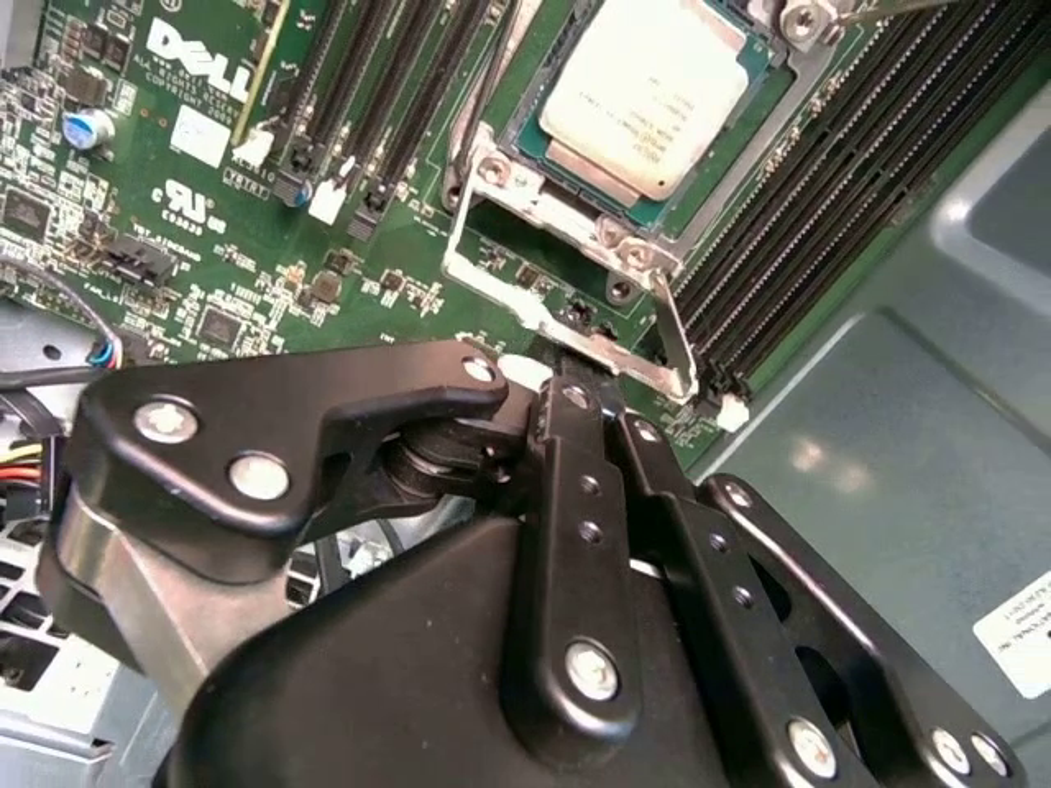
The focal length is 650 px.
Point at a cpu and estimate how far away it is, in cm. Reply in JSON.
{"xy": [651, 81], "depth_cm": 16.0}
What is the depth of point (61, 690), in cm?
18.0
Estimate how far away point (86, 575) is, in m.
0.072
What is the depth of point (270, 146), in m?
0.158
